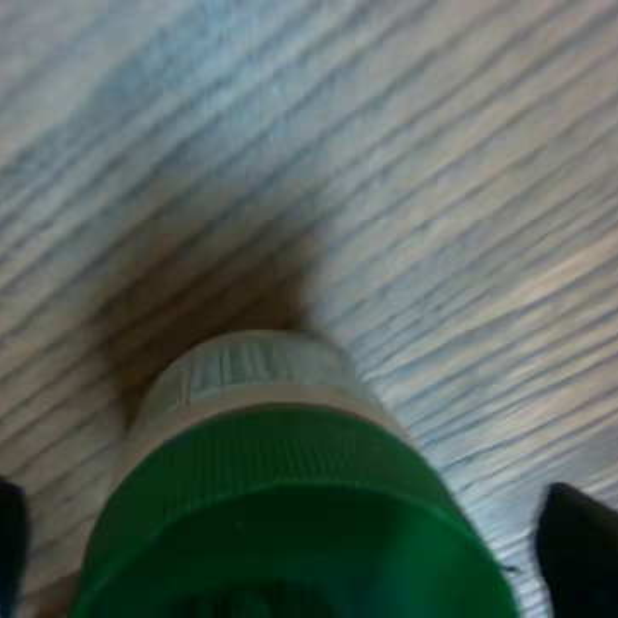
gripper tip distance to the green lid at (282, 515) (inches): 1.0
